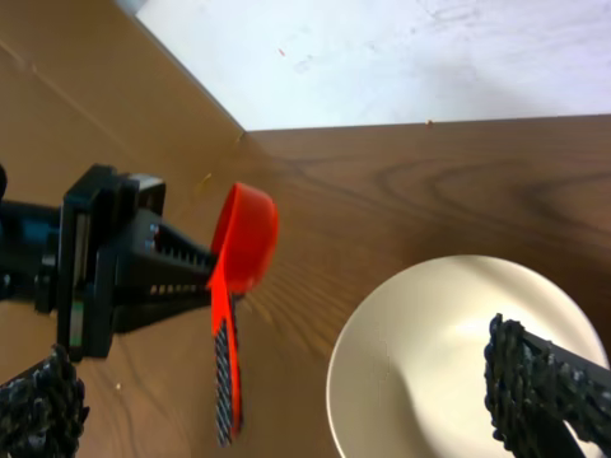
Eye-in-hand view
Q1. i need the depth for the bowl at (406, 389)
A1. ~32.3 centimetres.

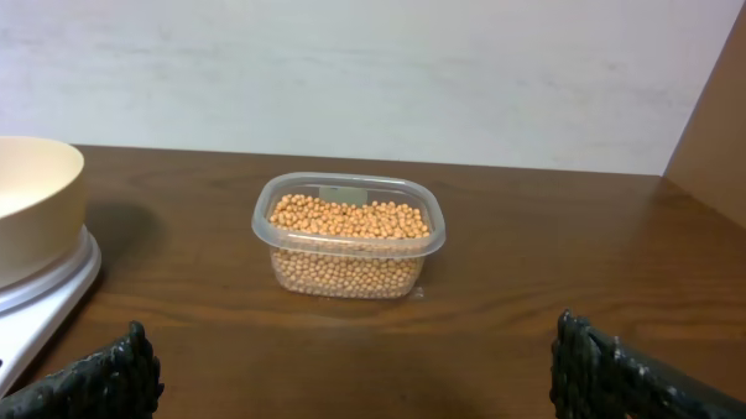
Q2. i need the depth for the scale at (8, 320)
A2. ~27.7 centimetres.

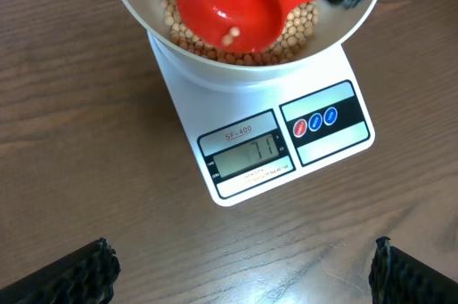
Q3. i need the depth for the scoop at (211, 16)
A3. ~20.0 centimetres.

